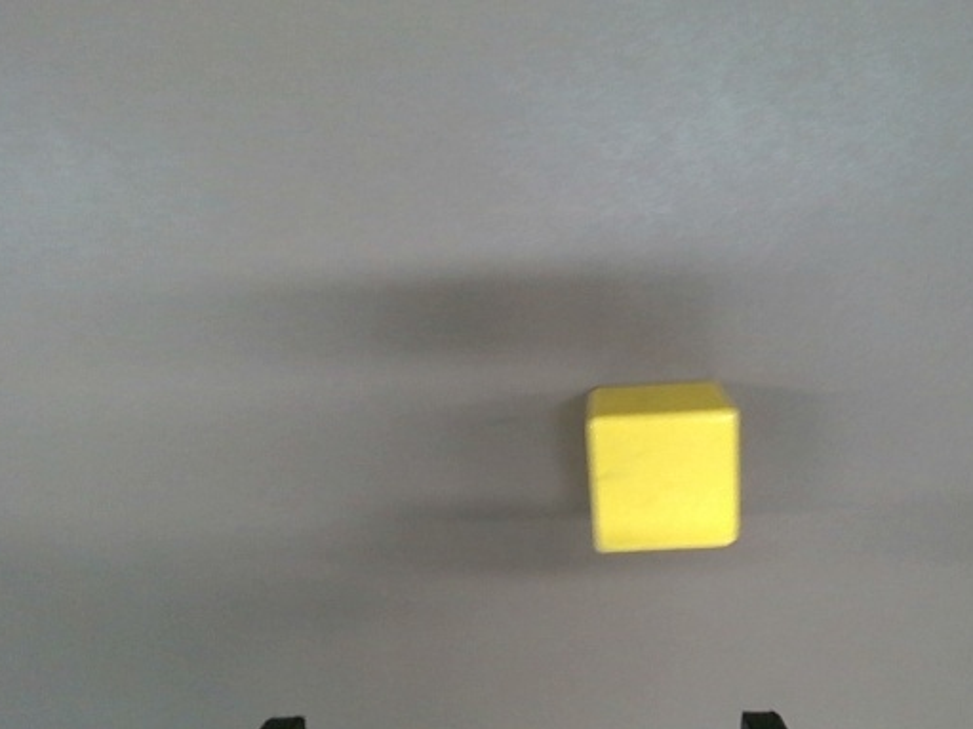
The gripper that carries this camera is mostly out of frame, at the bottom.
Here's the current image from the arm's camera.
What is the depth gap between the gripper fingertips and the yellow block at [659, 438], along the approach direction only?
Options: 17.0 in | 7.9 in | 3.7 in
3.7 in
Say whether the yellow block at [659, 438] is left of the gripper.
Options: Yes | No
No
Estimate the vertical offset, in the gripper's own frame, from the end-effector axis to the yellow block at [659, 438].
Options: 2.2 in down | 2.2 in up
2.2 in up
